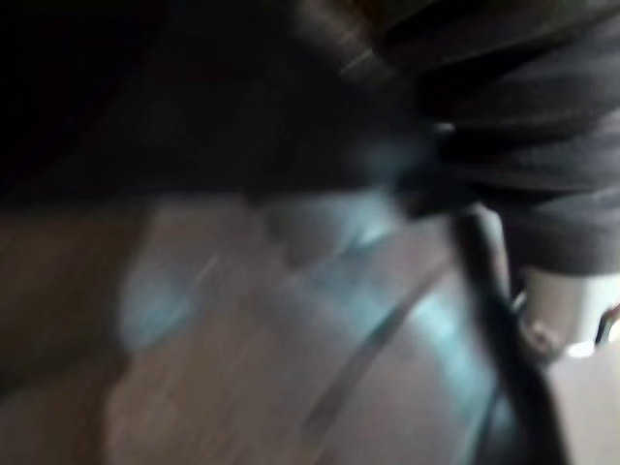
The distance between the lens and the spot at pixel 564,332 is 5 in.
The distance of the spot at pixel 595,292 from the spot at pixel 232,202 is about 6 in.
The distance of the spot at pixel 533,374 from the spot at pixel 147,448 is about 8 in.
